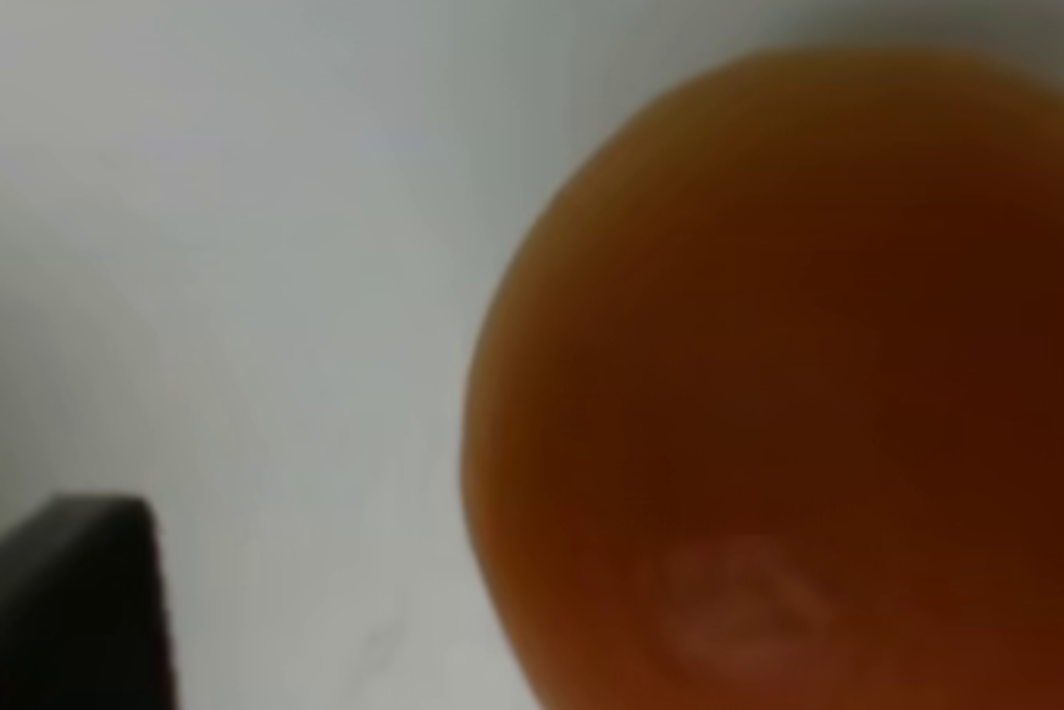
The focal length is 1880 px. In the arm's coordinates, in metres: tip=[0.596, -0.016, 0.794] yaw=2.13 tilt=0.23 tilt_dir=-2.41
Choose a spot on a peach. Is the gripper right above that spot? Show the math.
Peach: at (862, 430)
Going straight down, the gripper lands at: (832, 463)
Offset right in the image ≈ 0.002 m
Offset up in the image ≈ 0.003 m
Image right, in the arm's axes = (cos(yaw), sin(yaw)) = (cos(2.13), sin(2.13)) = (-0.531, 0.848)
Image up, in the arm's axes = (-sin(yaw), cos(yaw)) = (-0.848, -0.531)
Move = offset right × image right + offset up × image up = 0.002 × (-0.531, 0.848) + 0.003 × (-0.848, -0.531) = (-0.004, 0.000) m
Goal = tip + move = (0.596, -0.016) + (-0.004, 0.000) = (0.592, -0.016) m
Distance to move = √((-0.004)² + 0.000²) = 0.004 m
Lined up (within 0.02 m)? 0.004 < 0.02, so yes
